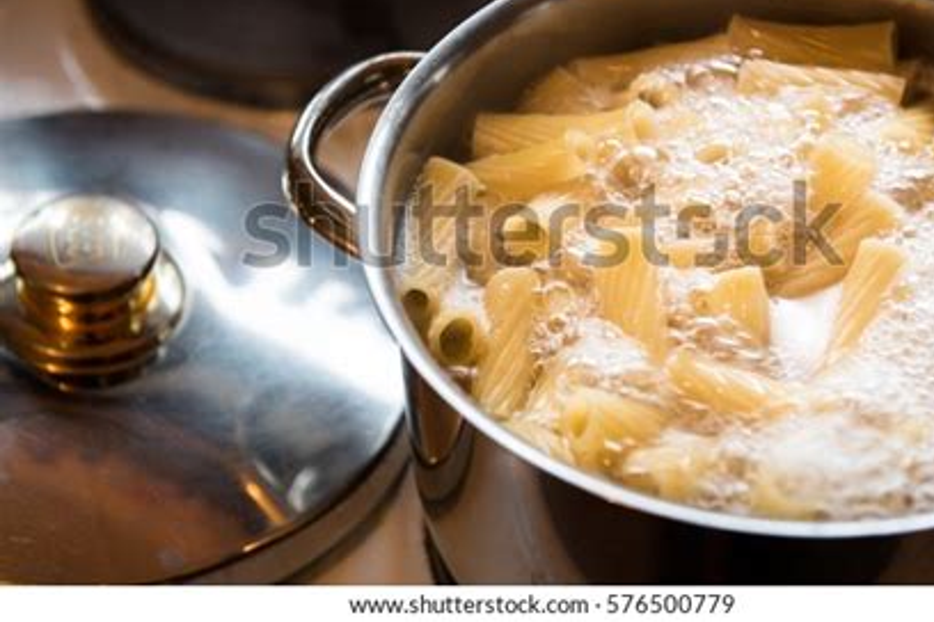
Physically, the pasta tube at pixel [818, 42] is about 4.7 cm in length.
A grasp on the lid knob at pixel [85, 248] requires a jaw opening of about 4.2 cm.
Measured from the camera, the pasta tube at pixel [818, 42] is 67.7 cm away.
